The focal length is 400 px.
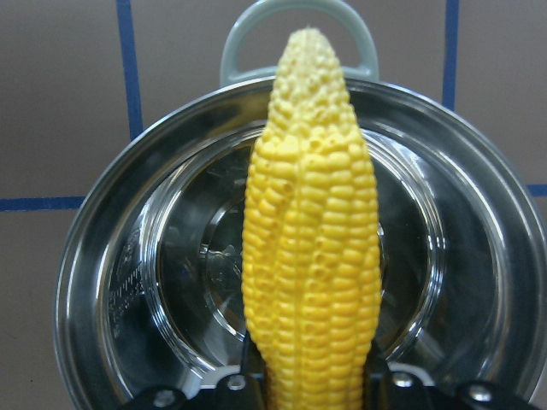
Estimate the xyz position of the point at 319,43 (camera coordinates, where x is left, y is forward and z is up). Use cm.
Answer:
(-1.2, 11.8, 4.8)

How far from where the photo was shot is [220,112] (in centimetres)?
18.2

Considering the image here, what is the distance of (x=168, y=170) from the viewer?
7.56 inches

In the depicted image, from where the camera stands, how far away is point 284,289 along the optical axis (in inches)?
4.63

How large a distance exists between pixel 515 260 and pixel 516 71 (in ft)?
0.597

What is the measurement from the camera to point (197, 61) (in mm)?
294

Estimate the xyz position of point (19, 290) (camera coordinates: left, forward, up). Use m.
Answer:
(0.209, 0.319, -0.070)

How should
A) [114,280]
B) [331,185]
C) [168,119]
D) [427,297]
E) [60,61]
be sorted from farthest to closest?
[60,61] → [427,297] → [114,280] → [168,119] → [331,185]

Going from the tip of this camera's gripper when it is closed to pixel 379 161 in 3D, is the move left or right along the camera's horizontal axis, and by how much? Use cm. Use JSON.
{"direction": "right", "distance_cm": 4.8}

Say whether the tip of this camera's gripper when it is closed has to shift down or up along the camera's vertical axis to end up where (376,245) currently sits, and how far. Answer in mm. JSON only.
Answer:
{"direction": "up", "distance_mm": 46}

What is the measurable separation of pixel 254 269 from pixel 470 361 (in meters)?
0.172

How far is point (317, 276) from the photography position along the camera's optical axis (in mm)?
114

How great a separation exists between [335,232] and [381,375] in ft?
0.149

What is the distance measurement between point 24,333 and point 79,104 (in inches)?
7.66

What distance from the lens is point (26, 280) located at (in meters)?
0.318

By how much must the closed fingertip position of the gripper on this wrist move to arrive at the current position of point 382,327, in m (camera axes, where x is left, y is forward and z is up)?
(-0.065, 0.129, -0.032)

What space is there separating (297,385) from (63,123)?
0.880 feet

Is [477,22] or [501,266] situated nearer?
[501,266]

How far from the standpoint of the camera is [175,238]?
260mm

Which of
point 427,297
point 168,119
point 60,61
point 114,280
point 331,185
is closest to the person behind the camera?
point 331,185

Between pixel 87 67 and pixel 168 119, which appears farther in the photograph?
pixel 87 67

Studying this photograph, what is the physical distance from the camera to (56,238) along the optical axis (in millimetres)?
313

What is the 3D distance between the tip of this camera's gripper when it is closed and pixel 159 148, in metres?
0.108

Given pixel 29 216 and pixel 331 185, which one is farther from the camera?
pixel 29 216

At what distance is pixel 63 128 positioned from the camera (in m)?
0.297

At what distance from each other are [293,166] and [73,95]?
9.81 inches

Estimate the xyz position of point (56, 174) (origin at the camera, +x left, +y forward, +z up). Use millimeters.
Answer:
(170, 304, 23)
